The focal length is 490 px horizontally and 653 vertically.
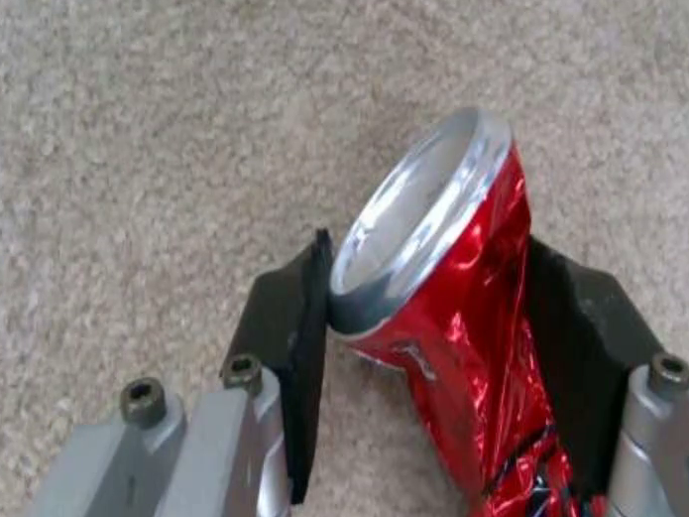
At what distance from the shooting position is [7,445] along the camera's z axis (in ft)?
0.409

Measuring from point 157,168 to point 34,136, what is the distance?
3.1 centimetres

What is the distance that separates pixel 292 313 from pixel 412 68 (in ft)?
0.298

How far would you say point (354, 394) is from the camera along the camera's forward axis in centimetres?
13.8

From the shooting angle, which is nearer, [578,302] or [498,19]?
[578,302]

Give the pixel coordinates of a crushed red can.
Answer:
(462,314)

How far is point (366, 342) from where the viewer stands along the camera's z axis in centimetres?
11.8

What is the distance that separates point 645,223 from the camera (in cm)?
19.4

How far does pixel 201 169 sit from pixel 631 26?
0.604 feet

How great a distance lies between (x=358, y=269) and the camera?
124 millimetres

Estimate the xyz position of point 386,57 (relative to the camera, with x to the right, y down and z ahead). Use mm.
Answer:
(14, -50, 160)

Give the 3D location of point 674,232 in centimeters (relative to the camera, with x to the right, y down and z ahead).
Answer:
(14.3, -0.8, 19.8)

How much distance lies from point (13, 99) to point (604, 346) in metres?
0.151

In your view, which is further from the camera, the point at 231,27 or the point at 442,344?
the point at 231,27

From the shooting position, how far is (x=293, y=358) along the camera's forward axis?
3.55 inches

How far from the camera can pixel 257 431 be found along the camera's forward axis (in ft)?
0.263

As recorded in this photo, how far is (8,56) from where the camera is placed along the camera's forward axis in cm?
13.8

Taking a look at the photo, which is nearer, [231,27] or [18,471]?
[18,471]
